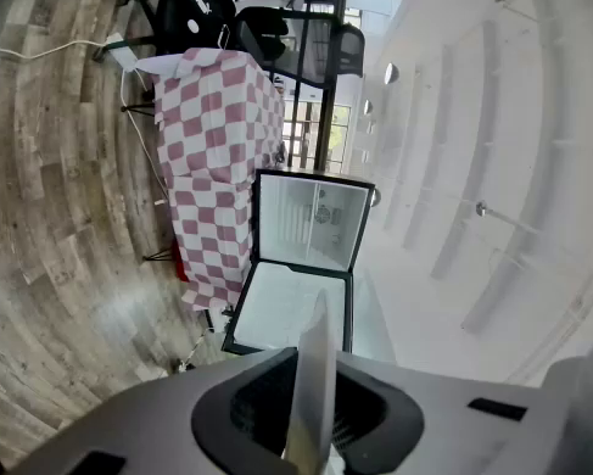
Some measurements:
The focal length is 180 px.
**Question:** Ranking the surface at (239, 263) and the surface at (143, 179) by distance from the camera, which comes out farther?
**Answer:** The surface at (143, 179)

**Question:** Which object, the surface at (182, 141) or the surface at (171, 303), has more distance to the camera?
**Answer:** The surface at (171, 303)

**Question:** Please tell me the depth of the surface at (412, 378) as seen from the camera. In centimetres, please. Round it.
**Answer:** 6cm

**Question:** Estimate the distance from the camera to the surface at (354, 224). In centimetres, please. Round it.
**Answer:** 76cm

**Question:** For the log: distance between the surface at (239, 263) and the surface at (206, 328), in centimetres? Round it.
**Answer:** 157cm

**Question:** What distance is the surface at (206, 328) from the camera at, in centimetres? Round it.
**Answer:** 179cm

**Question:** The surface at (171, 303) from the surface at (412, 378), distance, in centimetres? Round it.
**Answer:** 165cm

